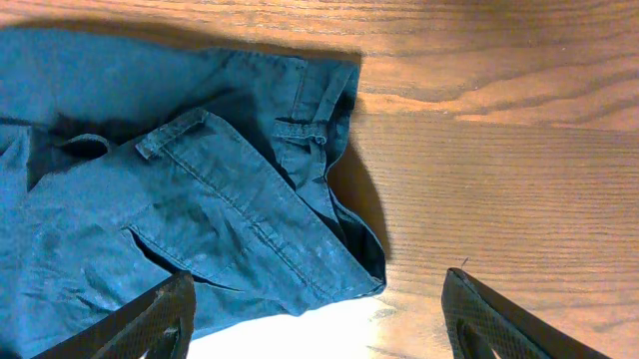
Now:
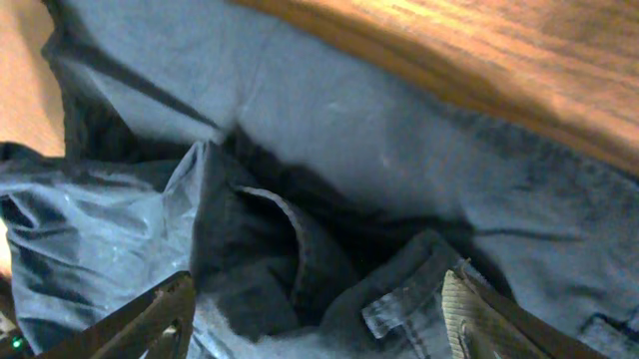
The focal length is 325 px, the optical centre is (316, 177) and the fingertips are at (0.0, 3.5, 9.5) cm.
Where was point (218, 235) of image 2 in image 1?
[45, 168]
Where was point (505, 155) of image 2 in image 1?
[206, 59]
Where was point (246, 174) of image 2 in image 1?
[70, 138]
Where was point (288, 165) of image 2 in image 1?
[101, 123]
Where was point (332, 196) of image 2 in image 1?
[135, 128]
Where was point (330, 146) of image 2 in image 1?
[119, 94]
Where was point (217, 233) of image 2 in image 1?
[44, 167]
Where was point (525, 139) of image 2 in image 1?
[218, 49]
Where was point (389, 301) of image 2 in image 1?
[151, 137]
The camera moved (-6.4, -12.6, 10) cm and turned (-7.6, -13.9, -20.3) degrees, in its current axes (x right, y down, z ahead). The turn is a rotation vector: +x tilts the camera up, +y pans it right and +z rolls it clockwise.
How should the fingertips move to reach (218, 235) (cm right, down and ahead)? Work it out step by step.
In image 1: (45, 168)
Lens distortion: small
Without the rotation = (45, 168) rotated by (7.6, 13.9, 20.3) degrees = (175, 59)
Shift in y = 59 - 235 = -176 px
Pixels from centre = 59 - 177 = -118 px
Depth = (focal length × move down - pixels from centre × move ahead) / shift = (325 × (-12.6) - (-118) × 10) / (-176) = (-4095 - (-1180)) / (-176) = -2915 / (-176) = 16.6 cm
Right of the camera = (x - centre x) × depth / focal length = (218 - 316) × 16.6 / 325 = -5.0 cm
Down from the camera = (y - centre y) × depth / focal length = (235 - 177) × 16.6 / 325 = 3.0 cm
Offset = (right, down, depth) - fingertips = (-5.0, 3.0, 16.6) - (0.0, 3.5, 9.5) = (-5.0, -0.5, 7.1) cm
Would the fingertips close on that exact spot? no
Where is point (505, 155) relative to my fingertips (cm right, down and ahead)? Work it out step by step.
In image 1: (206, 59)
Lens distortion: small
Without the rotation = (206, 59) rotated by (7.6, 13.9, 20.3) degrees = (339, -5)
Shift in x = 339 - 505 = -166 px
Pixels from centre = 339 - 316 = 23 px
Depth = (focal length × move right - pixels from centre × move ahead) / shift = (325 × (-6.4) - 23 × 10) / (-166) = (-2080 - 230) / (-166) = -2310 / (-166) = 13.9 cm
Right of the camera = (x - centre x) × depth / focal length = (505 - 316) × 13.9 / 325 = 8.1 cm
Down from the camera = (y - centre y) × depth / focal length = (155 - 177) × 13.9 / 325 = -0.9 cm
Offset = (right, down, depth) - fingertips = (8.1, -0.9, 13.9) - (0.0, 3.5, 9.5) = (8.1, -4.4, 4.4) cm
Would the fingertips close on that exact spot? no
